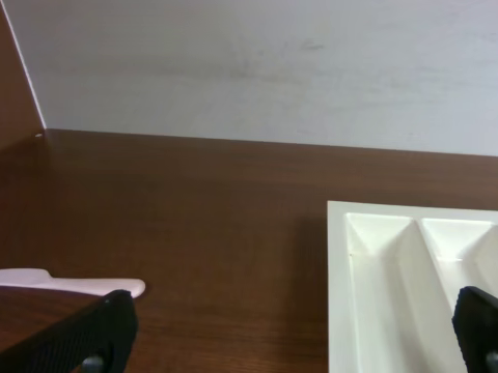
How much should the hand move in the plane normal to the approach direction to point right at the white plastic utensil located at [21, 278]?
267 mm left; 148 mm down.
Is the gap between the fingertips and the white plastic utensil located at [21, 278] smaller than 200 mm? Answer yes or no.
No.
